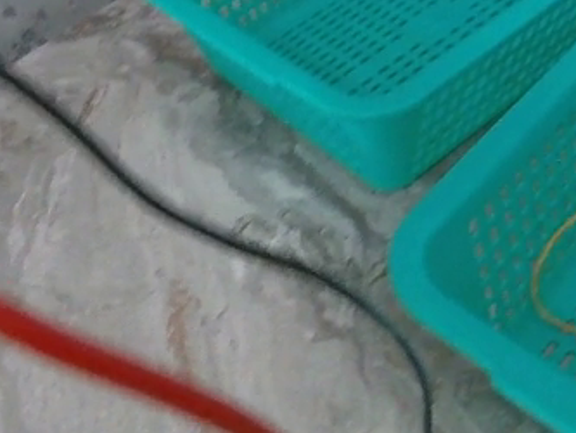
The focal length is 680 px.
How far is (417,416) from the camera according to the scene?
0.32 meters

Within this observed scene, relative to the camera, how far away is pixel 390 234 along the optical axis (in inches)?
15.28

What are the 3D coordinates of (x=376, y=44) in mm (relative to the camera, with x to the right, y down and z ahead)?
(63, -124, 493)

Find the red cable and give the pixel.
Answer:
(49, 342)

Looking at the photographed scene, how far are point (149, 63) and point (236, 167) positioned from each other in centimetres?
15.0

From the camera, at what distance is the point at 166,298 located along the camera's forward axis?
0.39m

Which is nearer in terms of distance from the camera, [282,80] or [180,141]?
[282,80]

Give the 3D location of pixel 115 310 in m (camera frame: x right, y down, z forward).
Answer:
(-0.101, 0.055, 0.390)

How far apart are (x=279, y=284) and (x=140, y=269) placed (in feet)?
0.29

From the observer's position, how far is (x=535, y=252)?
318 millimetres

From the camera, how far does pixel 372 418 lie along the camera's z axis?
0.32 meters

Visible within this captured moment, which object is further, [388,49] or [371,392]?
[388,49]

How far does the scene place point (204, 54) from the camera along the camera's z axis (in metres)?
0.48

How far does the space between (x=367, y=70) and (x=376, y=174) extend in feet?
0.39

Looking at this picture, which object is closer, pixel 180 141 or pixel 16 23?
pixel 180 141

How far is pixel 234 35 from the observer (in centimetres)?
35.6

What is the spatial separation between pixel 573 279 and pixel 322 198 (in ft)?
0.49

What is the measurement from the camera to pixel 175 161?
460 mm
